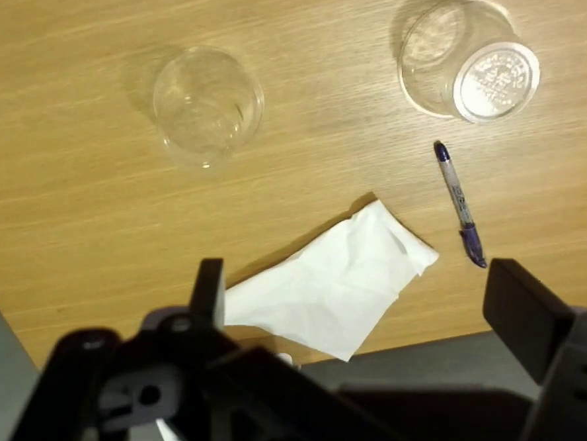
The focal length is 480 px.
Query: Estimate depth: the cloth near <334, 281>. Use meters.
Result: It's 0.489 m away.
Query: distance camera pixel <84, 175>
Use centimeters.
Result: Somewhere near 42.6 cm.
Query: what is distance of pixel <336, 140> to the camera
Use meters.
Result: Depth: 0.425 m.
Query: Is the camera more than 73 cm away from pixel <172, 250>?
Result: No
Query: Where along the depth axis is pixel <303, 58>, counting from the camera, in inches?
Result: The camera is 15.2 in from pixel <303, 58>.
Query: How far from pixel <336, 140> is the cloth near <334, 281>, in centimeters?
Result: Roughly 14.6 cm in a straight line.
